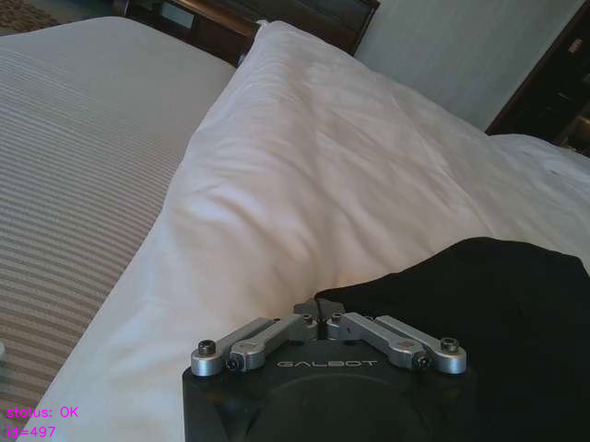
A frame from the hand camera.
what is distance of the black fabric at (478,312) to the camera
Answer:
28.2 centimetres
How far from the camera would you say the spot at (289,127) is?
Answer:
43.4 centimetres
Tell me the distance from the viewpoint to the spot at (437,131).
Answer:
81.5 centimetres
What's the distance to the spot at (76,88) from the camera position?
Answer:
66.3 centimetres
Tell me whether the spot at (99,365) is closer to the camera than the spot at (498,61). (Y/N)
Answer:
Y
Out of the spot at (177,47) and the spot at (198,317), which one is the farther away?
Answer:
The spot at (177,47)
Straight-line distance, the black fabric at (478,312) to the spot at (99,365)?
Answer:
26.1 centimetres
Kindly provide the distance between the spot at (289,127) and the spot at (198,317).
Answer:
30.4 centimetres
